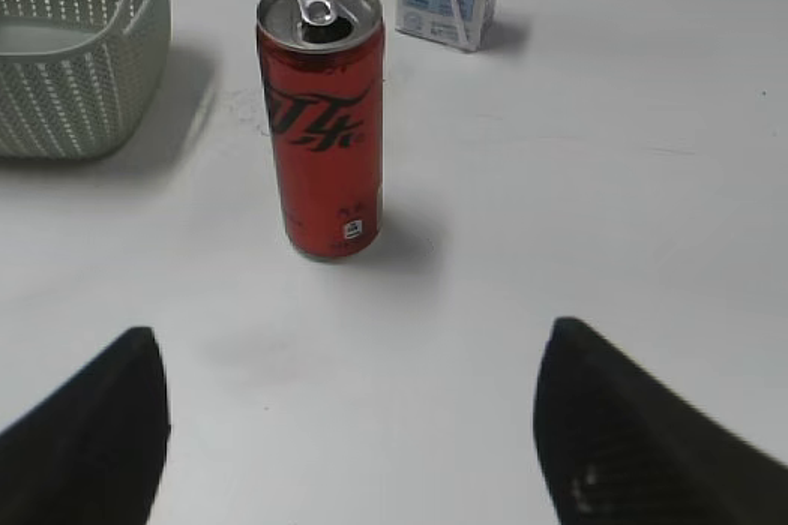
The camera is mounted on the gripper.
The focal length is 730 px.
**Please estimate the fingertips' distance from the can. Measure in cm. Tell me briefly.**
23.6 cm.

